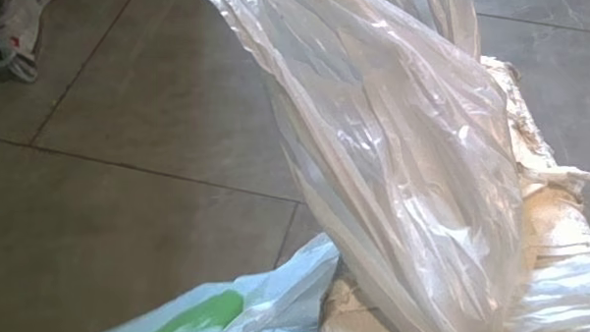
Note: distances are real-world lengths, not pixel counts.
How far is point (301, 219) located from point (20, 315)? 0.35 meters or so.
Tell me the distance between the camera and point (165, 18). Roughly 1.10 meters from the viewpoint.
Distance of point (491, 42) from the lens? It's roughly 0.97 meters from the lens.
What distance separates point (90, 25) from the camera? I'd say 1.11 meters.
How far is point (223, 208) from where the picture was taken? 0.88 meters from the camera.
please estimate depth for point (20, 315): The depth is 0.84 meters.
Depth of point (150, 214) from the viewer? The camera is 0.89 meters from point (150, 214).
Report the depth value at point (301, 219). 0.85 meters.
